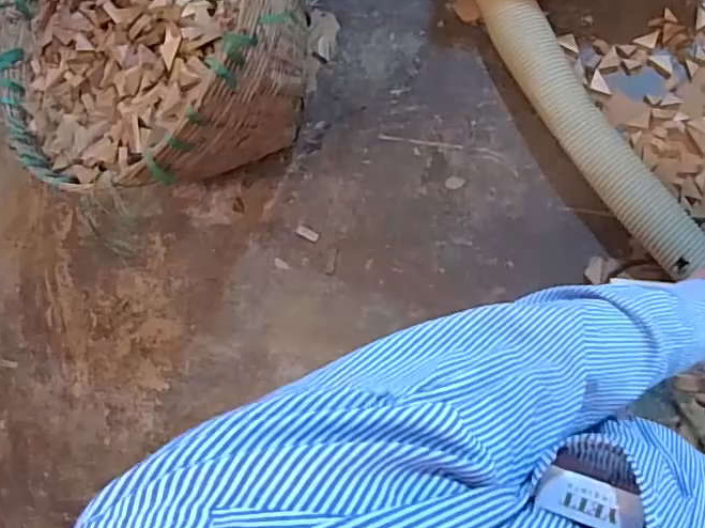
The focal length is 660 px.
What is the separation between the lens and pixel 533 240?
1485mm

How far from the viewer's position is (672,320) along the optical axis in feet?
1.58

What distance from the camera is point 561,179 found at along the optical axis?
1.48 metres

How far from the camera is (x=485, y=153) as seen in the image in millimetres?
1545

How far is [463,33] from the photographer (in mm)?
1593

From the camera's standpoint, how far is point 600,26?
1450 mm

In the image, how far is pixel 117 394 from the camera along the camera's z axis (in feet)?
6.08

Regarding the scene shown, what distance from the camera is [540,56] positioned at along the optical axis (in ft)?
4.82
